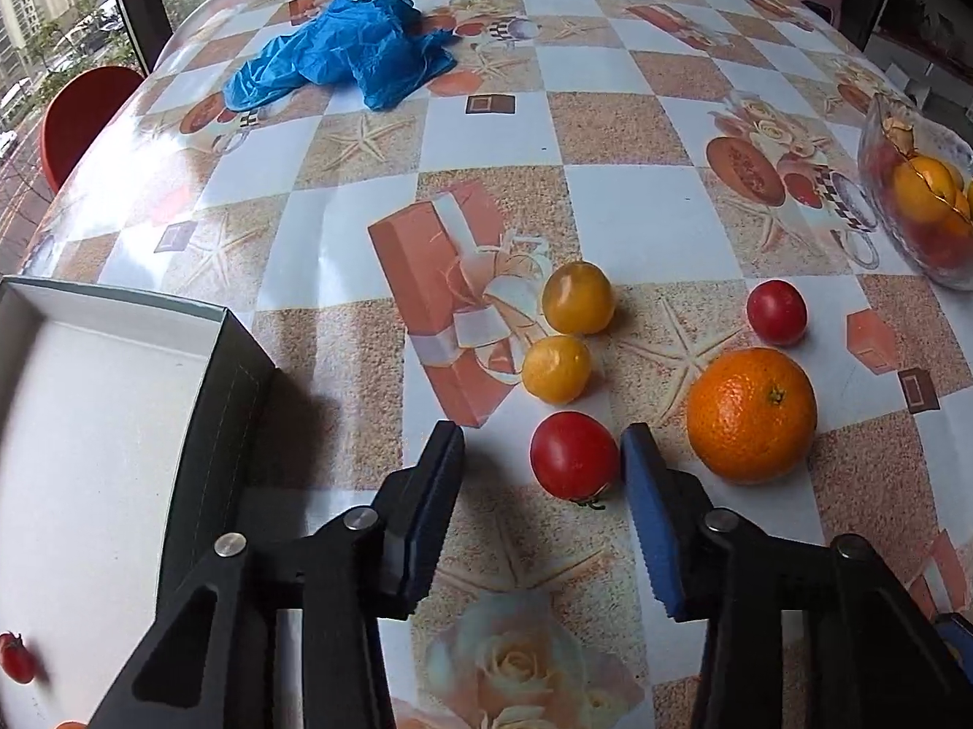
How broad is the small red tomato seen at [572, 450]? About 2.5 cm
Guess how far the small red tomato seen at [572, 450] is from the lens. About 11.0 cm
